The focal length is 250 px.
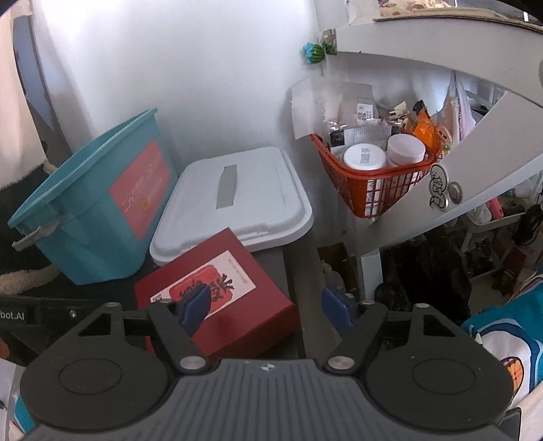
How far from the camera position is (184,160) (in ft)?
1.722

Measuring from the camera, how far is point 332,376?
0.167ft

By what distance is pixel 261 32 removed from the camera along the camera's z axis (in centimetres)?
37.0

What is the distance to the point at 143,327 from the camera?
0.080 m

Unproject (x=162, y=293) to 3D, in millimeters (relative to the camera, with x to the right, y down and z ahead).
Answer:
(-87, 52, 190)

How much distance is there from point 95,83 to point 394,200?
24.04 inches

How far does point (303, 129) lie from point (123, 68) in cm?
39.5

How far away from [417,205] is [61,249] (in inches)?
16.06

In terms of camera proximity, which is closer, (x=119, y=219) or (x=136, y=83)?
(x=119, y=219)

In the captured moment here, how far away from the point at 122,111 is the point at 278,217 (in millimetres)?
440

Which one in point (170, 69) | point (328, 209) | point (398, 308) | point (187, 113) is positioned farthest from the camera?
point (328, 209)

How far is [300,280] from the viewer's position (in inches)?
10.81

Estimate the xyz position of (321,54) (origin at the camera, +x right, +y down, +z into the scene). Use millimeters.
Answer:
(95, -312, 362)

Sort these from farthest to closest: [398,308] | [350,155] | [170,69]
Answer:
[170,69] → [398,308] → [350,155]

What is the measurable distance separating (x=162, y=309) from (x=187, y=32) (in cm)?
50.2

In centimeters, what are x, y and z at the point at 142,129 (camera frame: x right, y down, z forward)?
(-18.4, -14.8, 31.4)

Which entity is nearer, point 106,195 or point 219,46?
point 106,195

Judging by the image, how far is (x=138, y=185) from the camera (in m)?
0.301

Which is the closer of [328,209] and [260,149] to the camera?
[260,149]

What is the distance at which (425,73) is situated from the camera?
0.414 metres

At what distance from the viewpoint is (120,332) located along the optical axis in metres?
0.066

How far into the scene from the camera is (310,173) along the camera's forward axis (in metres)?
0.574

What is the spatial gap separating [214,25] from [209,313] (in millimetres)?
485
